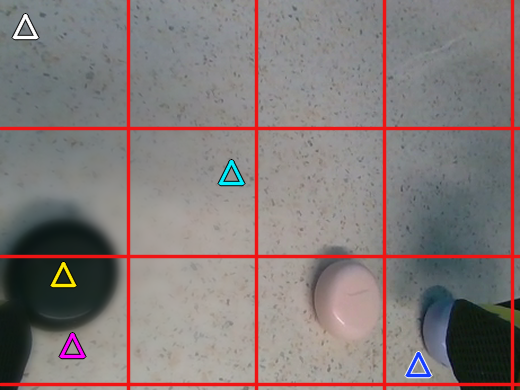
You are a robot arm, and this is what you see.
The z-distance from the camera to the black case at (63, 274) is 19 cm.
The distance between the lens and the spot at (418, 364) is 34 cm.
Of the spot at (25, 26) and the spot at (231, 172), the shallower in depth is the spot at (25, 26).
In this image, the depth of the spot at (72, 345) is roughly 20 cm.
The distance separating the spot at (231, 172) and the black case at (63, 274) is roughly 12 cm.
